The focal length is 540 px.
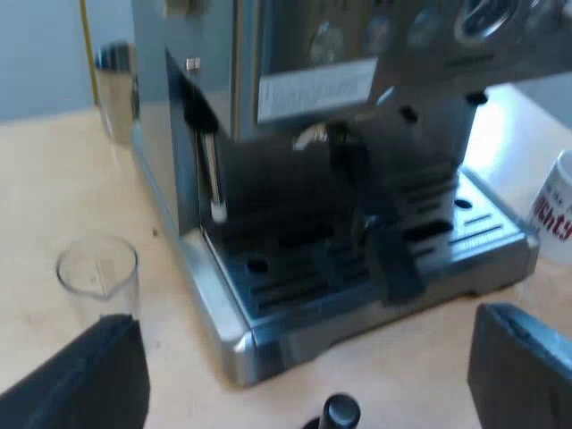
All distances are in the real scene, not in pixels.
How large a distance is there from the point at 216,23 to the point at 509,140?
22.07 inches

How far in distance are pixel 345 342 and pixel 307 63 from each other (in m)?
0.277

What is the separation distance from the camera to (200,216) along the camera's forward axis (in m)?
0.469

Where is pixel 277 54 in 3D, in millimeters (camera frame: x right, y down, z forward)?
(-7, -83, 260)

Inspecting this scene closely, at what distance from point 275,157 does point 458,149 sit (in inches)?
8.68

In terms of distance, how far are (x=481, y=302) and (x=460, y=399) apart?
11.0 cm

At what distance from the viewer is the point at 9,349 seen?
0.442m

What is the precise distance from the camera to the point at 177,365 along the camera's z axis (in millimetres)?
445

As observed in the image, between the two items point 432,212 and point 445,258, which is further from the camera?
point 432,212

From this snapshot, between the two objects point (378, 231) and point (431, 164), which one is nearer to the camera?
point (378, 231)

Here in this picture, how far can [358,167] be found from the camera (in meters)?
0.326

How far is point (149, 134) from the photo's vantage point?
488mm

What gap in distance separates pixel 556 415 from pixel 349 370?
381 millimetres

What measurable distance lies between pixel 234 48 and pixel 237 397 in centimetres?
28.1

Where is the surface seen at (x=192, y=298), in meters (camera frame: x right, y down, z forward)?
(-0.087, 0.060, 0.468)

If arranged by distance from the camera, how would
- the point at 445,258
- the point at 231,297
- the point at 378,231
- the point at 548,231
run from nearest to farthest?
the point at 378,231 → the point at 231,297 → the point at 445,258 → the point at 548,231

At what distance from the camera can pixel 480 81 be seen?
34.3 cm

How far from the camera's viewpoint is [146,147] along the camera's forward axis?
52.1cm

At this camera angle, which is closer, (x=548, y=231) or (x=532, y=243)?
(x=532, y=243)

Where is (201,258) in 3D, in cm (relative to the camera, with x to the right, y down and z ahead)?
(-7.8, 2.6, 45.9)

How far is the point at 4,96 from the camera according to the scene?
0.774 metres

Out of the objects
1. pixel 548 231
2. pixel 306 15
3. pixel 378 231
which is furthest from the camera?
pixel 548 231

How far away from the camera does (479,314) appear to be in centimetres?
11.5
